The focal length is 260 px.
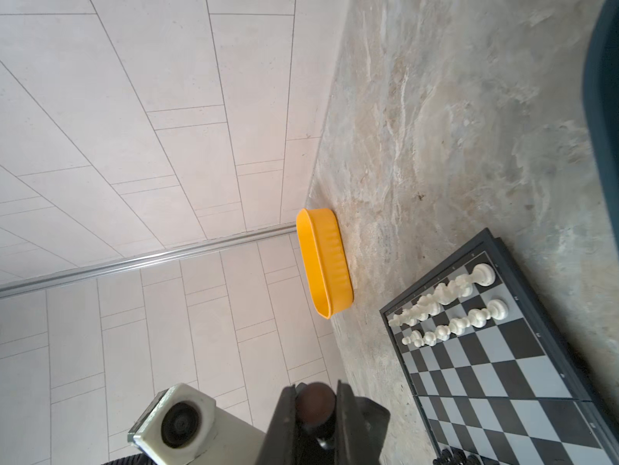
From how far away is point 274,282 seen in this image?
2.999ft

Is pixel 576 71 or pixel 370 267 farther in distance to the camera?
pixel 370 267

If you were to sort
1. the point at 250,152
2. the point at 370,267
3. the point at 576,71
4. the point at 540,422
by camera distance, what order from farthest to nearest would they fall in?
the point at 250,152 > the point at 370,267 > the point at 540,422 > the point at 576,71

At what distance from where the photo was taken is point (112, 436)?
0.693 metres

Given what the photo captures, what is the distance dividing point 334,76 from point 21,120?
0.502 m

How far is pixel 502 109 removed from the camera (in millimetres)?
206

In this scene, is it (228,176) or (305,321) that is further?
(305,321)

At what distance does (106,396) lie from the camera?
2.390 ft

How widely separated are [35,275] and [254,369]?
695 millimetres

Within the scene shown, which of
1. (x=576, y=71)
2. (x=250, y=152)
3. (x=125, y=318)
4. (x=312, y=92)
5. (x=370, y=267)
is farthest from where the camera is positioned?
(x=125, y=318)

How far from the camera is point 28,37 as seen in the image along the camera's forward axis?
0.354m

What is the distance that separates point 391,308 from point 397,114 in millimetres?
254

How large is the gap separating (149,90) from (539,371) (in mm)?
596

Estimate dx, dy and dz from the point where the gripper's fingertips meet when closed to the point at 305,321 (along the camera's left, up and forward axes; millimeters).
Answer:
(18, -232, 786)

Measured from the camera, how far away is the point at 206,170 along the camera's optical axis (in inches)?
24.97

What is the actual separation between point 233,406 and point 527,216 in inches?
33.29

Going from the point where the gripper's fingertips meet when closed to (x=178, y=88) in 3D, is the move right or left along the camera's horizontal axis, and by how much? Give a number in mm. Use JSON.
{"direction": "left", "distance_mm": 220}

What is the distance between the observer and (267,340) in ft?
2.750

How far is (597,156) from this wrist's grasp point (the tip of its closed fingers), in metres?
0.148

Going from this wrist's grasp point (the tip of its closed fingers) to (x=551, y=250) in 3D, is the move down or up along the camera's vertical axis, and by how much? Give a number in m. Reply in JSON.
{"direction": "up", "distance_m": 0.044}

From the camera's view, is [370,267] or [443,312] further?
[370,267]

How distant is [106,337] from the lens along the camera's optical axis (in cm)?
78.7

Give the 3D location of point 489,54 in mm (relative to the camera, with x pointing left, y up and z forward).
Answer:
(-143, 130, 210)

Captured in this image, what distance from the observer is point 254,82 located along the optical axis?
48.8cm

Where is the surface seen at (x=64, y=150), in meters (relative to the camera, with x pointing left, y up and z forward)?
(0.436, 0.136, 0.491)

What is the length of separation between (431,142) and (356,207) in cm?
21.8

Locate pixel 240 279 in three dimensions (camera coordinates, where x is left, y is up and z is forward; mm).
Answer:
(238, -156, 904)
